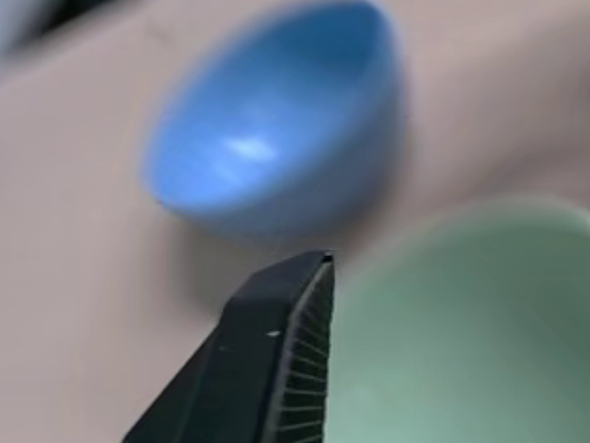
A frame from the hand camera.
Okay, pixel (301, 194) versus pixel (424, 258): which one's closer to the camera?
pixel (424, 258)
Hey, which is nearer the camera, pixel (169, 404) or pixel (555, 169)?
pixel (169, 404)
Pixel (541, 169) is how far from the camera?
~28 centimetres
distance from pixel (541, 169) to pixel (301, 194)?
~9 centimetres
